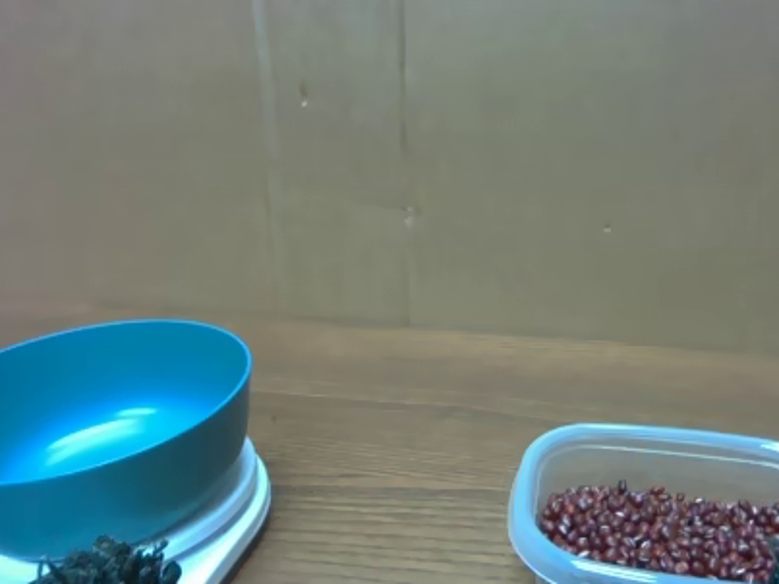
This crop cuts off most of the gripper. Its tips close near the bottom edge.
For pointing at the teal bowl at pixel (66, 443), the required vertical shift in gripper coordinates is down.
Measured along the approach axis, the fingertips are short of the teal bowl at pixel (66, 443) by 24.6cm.
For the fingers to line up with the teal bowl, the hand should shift 24.5cm left.
